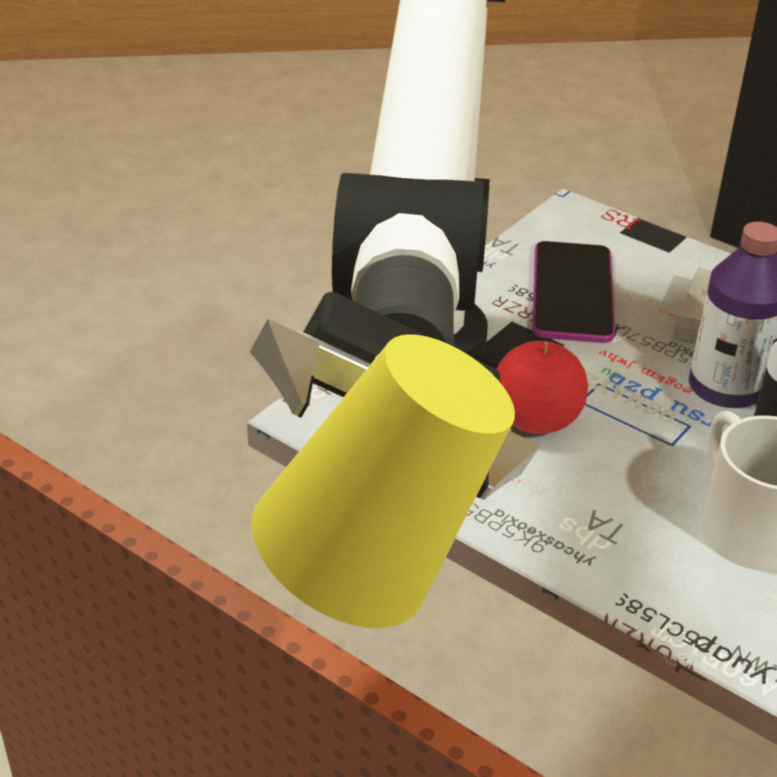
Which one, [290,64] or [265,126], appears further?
[290,64]

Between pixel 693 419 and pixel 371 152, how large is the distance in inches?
87.58

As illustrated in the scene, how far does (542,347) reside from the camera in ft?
3.584

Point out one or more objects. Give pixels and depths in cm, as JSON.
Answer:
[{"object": "bottle", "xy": [738, 322], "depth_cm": 109.7}, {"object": "mug", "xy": [740, 496], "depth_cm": 97.2}]

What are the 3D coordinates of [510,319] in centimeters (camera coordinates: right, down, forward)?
(11.4, -6.4, 124.4)

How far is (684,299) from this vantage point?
1.229m

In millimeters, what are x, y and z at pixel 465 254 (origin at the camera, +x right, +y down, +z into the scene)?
(44, -77, 767)

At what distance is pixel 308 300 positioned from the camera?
276.9cm

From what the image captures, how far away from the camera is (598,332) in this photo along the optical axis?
3.999 ft

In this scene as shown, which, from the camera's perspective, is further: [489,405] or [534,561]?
[534,561]

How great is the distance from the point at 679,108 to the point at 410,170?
2846mm

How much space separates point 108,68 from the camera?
357.6cm

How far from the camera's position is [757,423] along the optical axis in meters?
1.014

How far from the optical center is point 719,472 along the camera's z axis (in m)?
0.988

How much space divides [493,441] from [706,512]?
1.646 feet

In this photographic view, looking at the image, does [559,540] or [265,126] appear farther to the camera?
[265,126]

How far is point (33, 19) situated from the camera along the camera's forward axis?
353.9 centimetres

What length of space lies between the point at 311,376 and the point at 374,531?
0.090 metres
